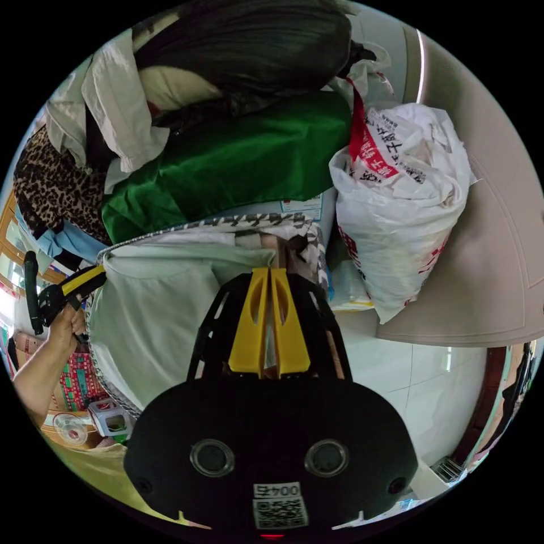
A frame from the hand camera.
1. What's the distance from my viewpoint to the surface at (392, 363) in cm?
74.7 cm
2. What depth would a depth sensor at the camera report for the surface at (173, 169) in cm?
17.5 cm
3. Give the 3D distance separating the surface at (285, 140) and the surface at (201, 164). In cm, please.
11.8 cm
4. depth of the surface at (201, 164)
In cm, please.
17.5 cm
